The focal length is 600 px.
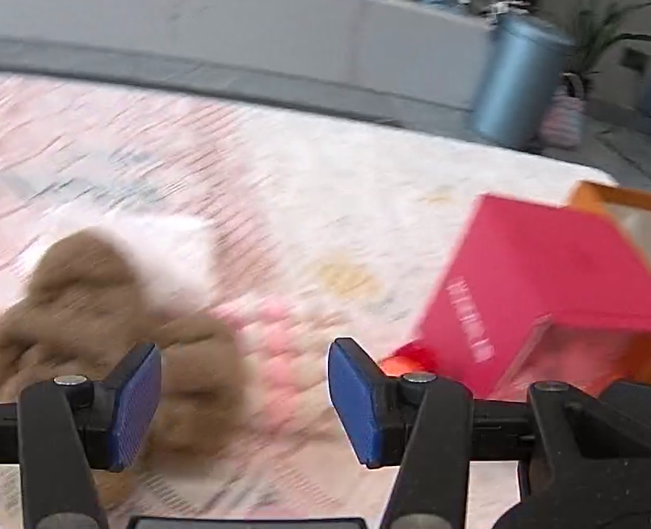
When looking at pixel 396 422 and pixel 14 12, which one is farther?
pixel 14 12

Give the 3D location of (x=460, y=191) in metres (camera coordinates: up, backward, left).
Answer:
(0.076, -0.629, -0.144)

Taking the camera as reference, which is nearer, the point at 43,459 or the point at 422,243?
the point at 43,459

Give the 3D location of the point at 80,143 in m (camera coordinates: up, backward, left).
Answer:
(0.106, -0.497, 0.216)

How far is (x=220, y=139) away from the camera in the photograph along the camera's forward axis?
57.0 cm

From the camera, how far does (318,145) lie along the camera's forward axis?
0.62 metres

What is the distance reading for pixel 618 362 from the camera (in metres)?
0.34

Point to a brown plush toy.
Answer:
[115, 342]

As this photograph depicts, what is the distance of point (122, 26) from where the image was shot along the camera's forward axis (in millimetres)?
1594

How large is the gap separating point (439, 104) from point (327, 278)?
65.33 inches

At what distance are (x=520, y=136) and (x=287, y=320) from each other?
1714 mm

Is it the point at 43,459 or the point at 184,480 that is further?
the point at 184,480

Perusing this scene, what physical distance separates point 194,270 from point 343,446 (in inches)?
5.82

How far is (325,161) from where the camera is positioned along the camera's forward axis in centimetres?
59.4

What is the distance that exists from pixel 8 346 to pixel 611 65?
261.7 cm

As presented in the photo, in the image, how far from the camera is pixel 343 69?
6.012 feet

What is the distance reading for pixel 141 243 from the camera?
0.39 meters

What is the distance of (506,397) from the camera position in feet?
1.08
